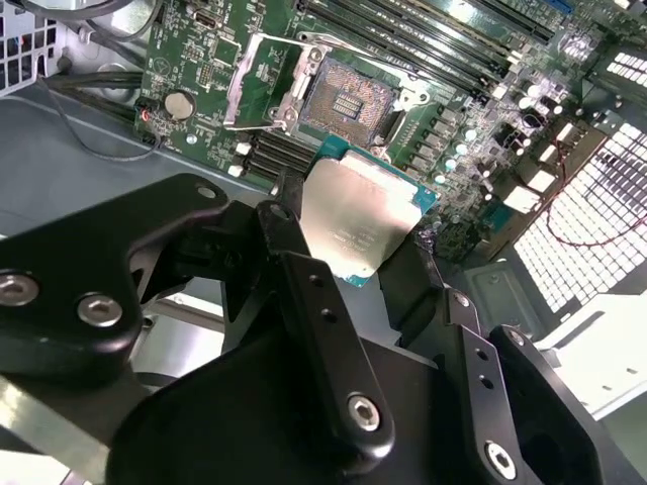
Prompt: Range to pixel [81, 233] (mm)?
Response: 72

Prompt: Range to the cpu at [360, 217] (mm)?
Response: 143

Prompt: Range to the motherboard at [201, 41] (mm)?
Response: 272

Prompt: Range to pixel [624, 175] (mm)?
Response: 246

